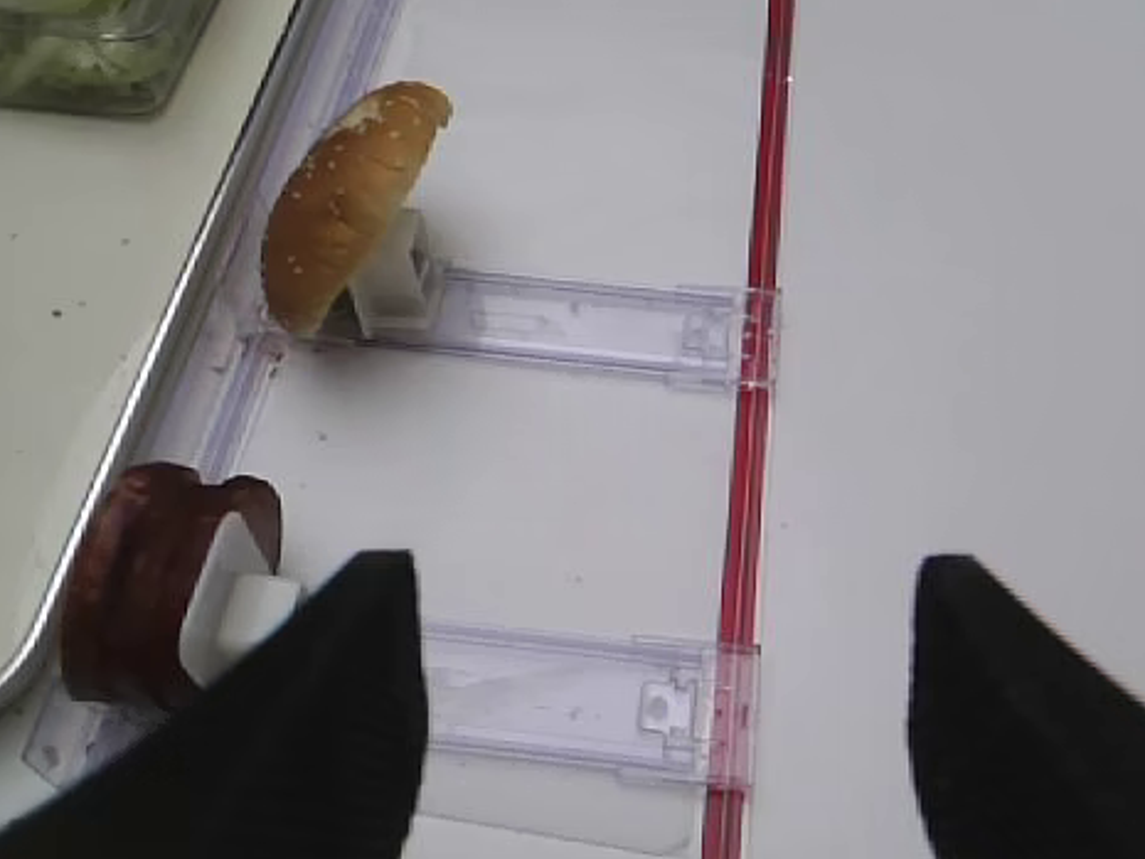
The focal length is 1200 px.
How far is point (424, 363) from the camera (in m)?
0.396
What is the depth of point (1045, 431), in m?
0.390
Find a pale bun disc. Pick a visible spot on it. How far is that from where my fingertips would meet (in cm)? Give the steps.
Where the fingertips would meet: at (667, 647), depth ~ 11.9 cm
Pale bun disc: at (336, 205), depth ~ 34.0 cm
Forward = object depth - fingertip depth = 34.0 - 11.9 = 22.1 cm
Right of the fingertips ~ -9.4 cm
Down from the fingertips ~ -6.4 cm
Total distance = sqrt(forward**2 + right**2 + down**2) = sqrt(22.1**2 + (-9.4)**2 + (-6.4)**2) = 24.9 cm
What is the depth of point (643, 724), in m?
0.331
